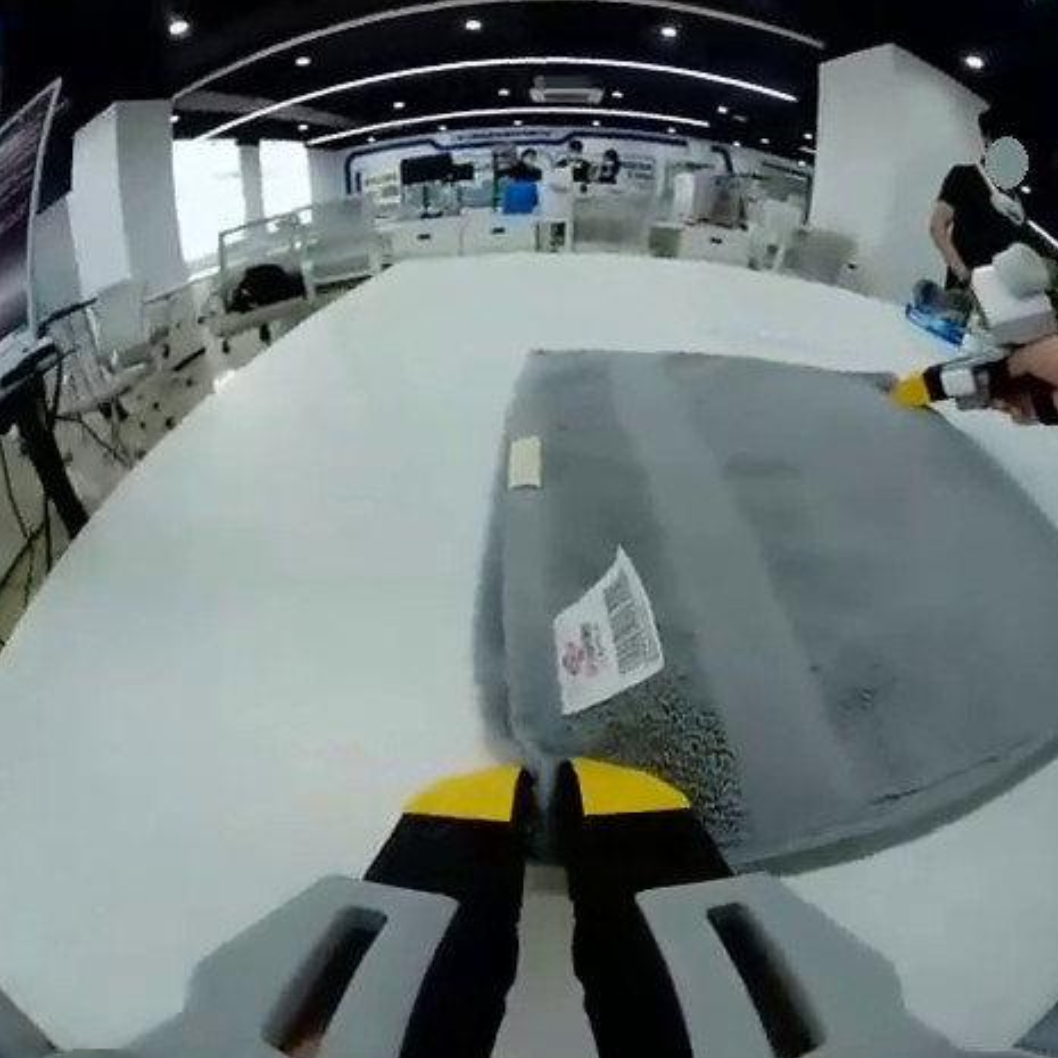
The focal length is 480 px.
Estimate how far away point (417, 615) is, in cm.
16.7
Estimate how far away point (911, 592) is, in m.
0.164
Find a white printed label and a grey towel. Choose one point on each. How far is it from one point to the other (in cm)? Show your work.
White printed label: at (610, 651), depth ≈ 14.3 cm
Grey towel: at (888, 635), depth ≈ 14.9 cm
Gap across the image ≈ 10.6 cm
Depth gap = 14.9 − 14.3 = 0.6 cm
Total distance = √(gap across the image² + depth gap²) = √(10.6² + 0.6²) = 10.6 cm
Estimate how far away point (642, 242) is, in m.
2.334
